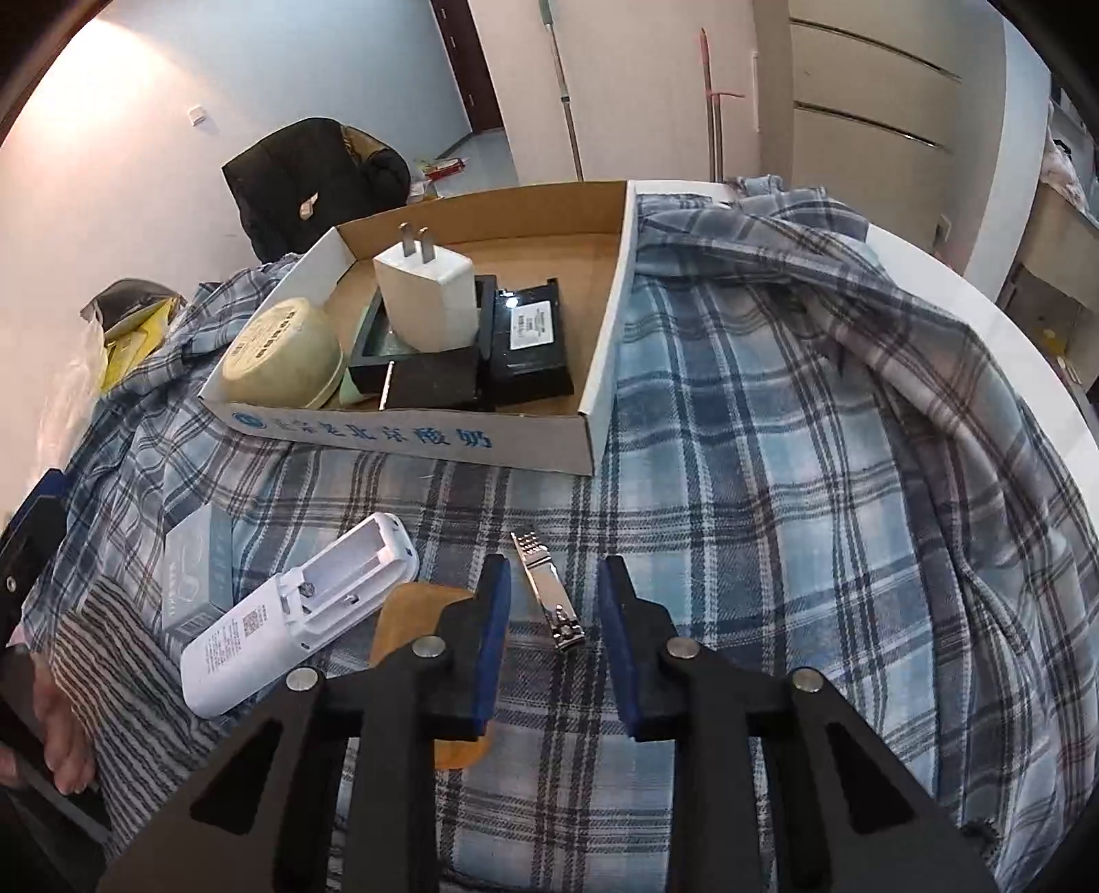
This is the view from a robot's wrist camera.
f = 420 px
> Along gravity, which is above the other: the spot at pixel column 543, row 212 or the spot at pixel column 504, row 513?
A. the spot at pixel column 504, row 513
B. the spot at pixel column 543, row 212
B.
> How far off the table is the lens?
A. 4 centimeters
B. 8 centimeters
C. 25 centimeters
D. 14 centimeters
D.
